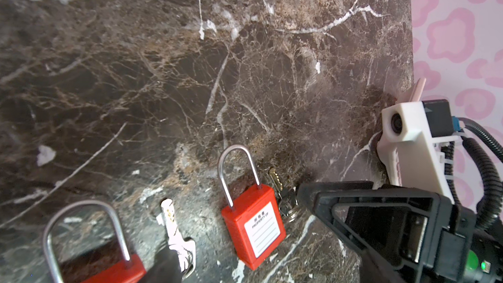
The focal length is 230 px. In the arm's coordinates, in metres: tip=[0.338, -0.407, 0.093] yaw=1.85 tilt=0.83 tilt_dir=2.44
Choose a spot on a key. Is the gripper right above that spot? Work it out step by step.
Key: pixel (186, 252)
Where the gripper would land: (183, 208)
Offset right in the image ~ 0.001 m
Offset up in the image ~ -0.028 m
Image right, in the arm's axes = (cos(yaw), sin(yaw)) = (cos(1.85), sin(1.85)) = (-0.276, 0.961)
Image up, in the arm's axes = (-sin(yaw), cos(yaw)) = (-0.961, -0.276)
Move = offset right * image right + offset up * image up = 0.001 * (-0.276, 0.961) + (-0.028) * (-0.961, -0.276) = (0.027, 0.009) m
New position = tip + move = (0.338, -0.407) + (0.027, 0.009) = (0.365, -0.398) m
Distance to move = sqrt(0.027**2 + 0.009**2) = 0.028 m
Lined up (within 0.02 m)? 0.028 >= 0.02, so no
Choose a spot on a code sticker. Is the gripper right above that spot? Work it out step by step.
Code sticker: pixel (261, 227)
Where the gripper would land: (183, 208)
Offset right in the image ~ 0.052 m
Offset up in the image ~ -0.022 m
Image right, in the arm's axes = (cos(yaw), sin(yaw)) = (cos(1.85), sin(1.85)) = (-0.276, 0.961)
Image up, in the arm's axes = (-sin(yaw), cos(yaw)) = (-0.961, -0.276)
Move = offset right * image right + offset up * image up = 0.052 * (-0.276, 0.961) + (-0.022) * (-0.961, -0.276) = (0.007, 0.056) m
New position = tip + move = (0.338, -0.407) + (0.007, 0.056) = (0.345, -0.351) m
Distance to move = sqrt(0.007**2 + 0.056**2) = 0.056 m
Lined up (within 0.02 m)? 0.056 >= 0.02, so no
